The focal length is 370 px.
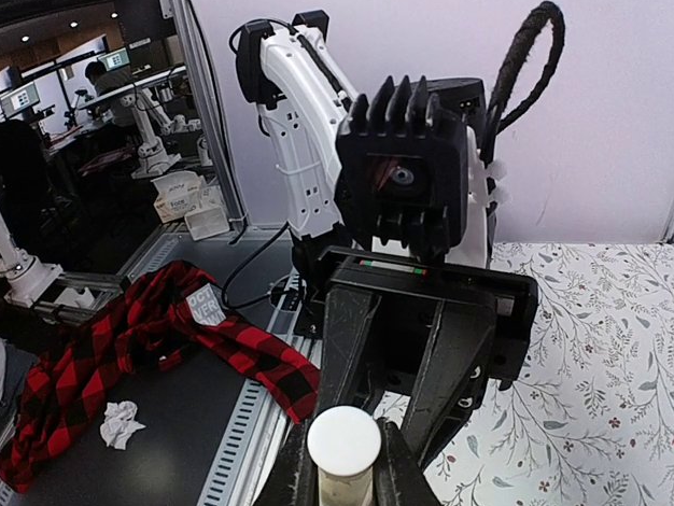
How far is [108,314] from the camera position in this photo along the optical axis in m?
0.556

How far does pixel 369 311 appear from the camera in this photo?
0.137 m

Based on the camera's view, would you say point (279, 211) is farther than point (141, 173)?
No

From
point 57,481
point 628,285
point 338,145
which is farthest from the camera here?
point 628,285

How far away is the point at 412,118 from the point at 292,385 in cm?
40.6

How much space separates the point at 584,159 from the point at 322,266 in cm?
67.8

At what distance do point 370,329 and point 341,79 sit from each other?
0.906 ft

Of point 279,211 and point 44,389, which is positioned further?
point 279,211

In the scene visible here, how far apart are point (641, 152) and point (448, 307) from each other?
745 mm

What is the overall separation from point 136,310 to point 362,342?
1.774ft

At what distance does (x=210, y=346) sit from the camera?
52.2 centimetres

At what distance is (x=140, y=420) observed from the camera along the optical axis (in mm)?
452

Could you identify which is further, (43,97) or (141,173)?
(43,97)

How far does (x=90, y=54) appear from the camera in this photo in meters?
2.911

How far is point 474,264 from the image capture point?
15.5 cm

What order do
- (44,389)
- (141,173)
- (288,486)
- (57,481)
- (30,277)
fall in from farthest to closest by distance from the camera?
(141,173)
(30,277)
(44,389)
(57,481)
(288,486)

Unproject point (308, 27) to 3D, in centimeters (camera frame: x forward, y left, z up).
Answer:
(33.5, 3.0, 23.6)

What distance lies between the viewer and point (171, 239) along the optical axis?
0.865 meters

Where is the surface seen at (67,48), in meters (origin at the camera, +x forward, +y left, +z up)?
(2.888, 3.020, 2.265)

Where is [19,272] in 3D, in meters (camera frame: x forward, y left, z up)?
(0.684, 0.797, -0.052)

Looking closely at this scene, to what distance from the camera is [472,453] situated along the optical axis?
14.63 inches

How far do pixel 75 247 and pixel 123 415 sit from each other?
284.9 cm

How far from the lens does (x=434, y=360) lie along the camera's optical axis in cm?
11.7
